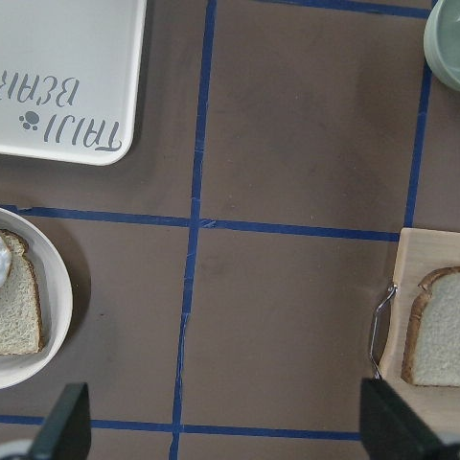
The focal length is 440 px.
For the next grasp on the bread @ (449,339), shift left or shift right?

Pretty sure it's right.

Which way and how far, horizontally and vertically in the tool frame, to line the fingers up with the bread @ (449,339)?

Go 27.3 cm to the right and 9.2 cm down.

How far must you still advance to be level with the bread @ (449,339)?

31.7 cm from the fingertips.

